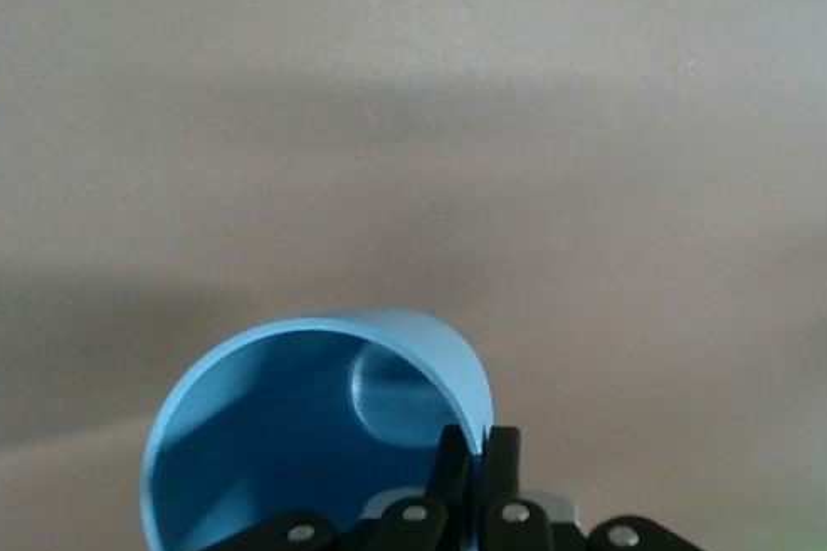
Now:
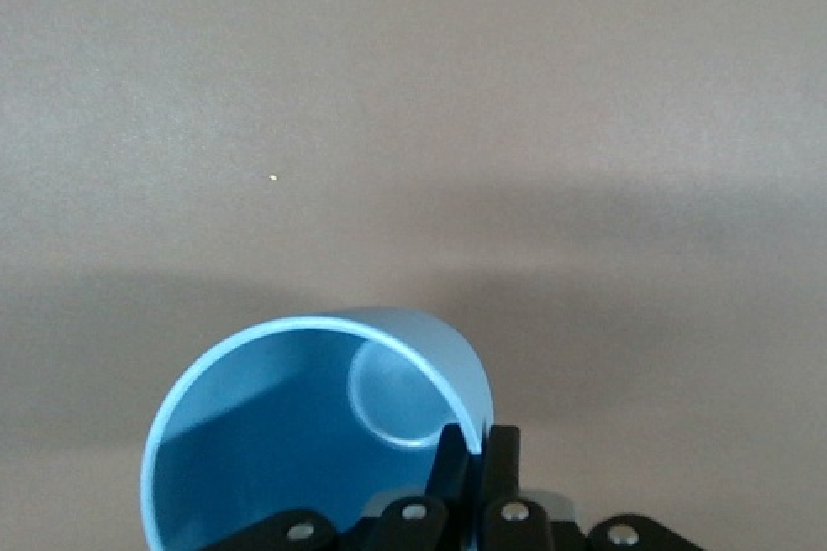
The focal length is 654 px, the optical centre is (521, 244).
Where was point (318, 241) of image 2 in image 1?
out of view
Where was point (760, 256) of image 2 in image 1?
[469, 134]
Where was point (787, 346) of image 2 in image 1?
[503, 222]
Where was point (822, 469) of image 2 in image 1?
[546, 333]
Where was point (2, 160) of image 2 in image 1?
out of view
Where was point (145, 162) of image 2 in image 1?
out of view
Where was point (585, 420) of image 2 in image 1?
[301, 314]
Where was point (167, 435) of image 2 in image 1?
moved
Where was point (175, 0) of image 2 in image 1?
out of view
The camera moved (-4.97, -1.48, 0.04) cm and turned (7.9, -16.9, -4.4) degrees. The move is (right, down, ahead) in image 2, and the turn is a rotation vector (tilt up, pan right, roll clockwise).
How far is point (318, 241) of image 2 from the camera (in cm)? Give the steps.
Match in image 1: out of view, so can't triangulate
Depth by eye ~ 29.7 cm
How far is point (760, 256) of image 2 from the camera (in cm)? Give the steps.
Match in image 1: (469, 134)
Lens distortion: small
Corrected for the turn = (469, 134) rotated by (-7.9, 16.9, 4.4) degrees = (669, 228)
Parallax in x = 669 - 760 = -91 px
Pixels from centre = 669 - 521 = 148 px
Depth = (focal length * move right - pixels from centre * move ahead) / parallax = (654 * (-4.97) - 148 * 0.04) / (-91) = (-3250.38 - 5.92) / (-91) = -3256.3 / (-91) = 35.8 cm
